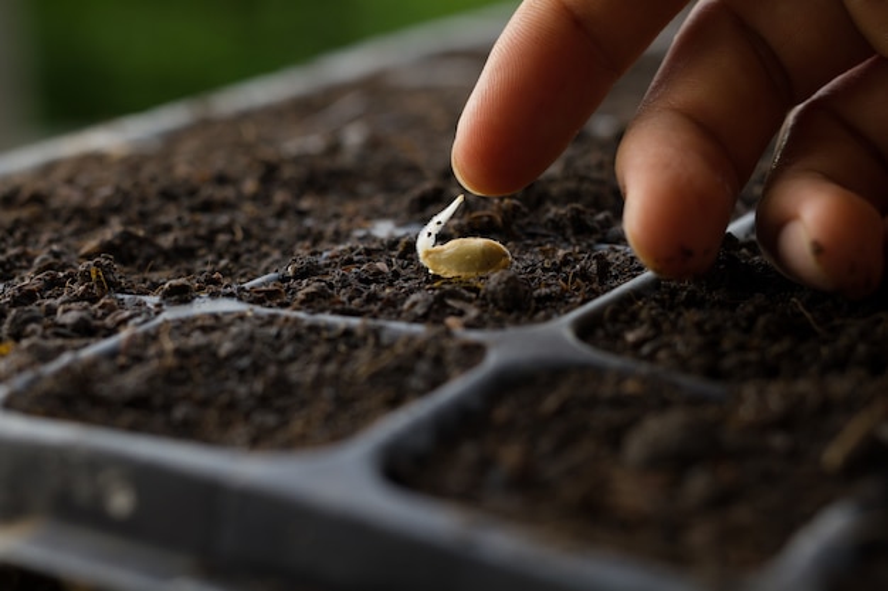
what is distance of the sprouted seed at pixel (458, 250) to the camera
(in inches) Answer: It's roughly 8.4in from the lens.
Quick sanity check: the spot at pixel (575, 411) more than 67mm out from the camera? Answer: yes
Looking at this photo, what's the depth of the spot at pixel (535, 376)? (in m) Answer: 0.178m from the camera.
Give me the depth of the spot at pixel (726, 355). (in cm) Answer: It's about 18.1cm away.
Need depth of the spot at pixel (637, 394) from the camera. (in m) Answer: Depth: 0.170m.
